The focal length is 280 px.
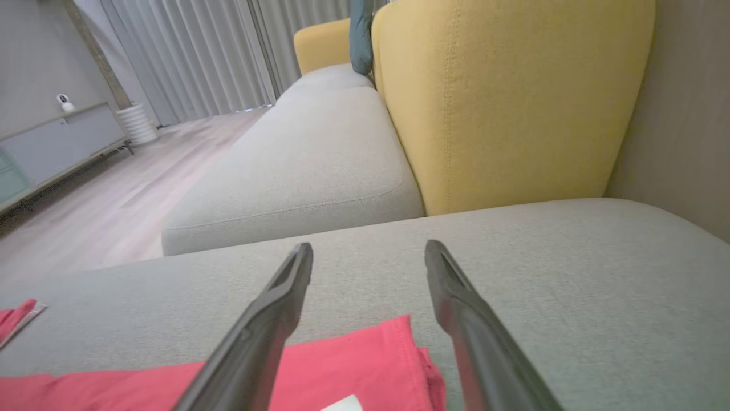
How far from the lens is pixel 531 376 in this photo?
60 millimetres

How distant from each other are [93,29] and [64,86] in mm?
789

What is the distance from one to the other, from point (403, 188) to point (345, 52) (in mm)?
2315

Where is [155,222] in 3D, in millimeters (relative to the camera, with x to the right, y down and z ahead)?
(-1031, -31, 1362)

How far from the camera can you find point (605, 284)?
0.250 metres

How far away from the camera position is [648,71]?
37.2cm

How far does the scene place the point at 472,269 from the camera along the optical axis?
287 millimetres

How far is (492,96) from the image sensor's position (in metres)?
0.380

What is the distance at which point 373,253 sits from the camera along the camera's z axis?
33.2 centimetres

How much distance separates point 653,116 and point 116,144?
3.417 meters

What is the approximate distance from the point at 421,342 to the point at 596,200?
1.133ft

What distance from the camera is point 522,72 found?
361 mm

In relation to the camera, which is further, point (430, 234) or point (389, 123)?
point (389, 123)

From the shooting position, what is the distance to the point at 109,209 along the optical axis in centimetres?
161.0

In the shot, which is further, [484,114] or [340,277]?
[484,114]

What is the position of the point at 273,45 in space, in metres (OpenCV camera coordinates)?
(-1.037, -2.054, 3.114)

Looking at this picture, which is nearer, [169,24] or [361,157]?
[361,157]
